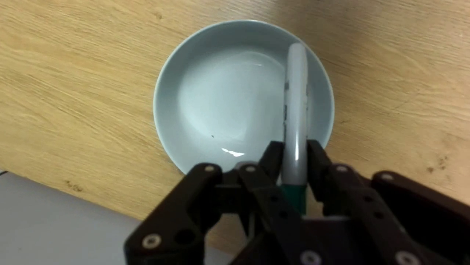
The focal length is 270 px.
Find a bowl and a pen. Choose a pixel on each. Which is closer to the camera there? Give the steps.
Bowl: at (227, 99), depth ≈ 33.0 cm
Pen: at (296, 99), depth ≈ 16.4 cm
Comparison: 16.4 < 33.0
Closer to the camera: pen
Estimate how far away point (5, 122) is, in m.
0.375
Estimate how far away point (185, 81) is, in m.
0.312
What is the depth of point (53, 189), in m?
0.399
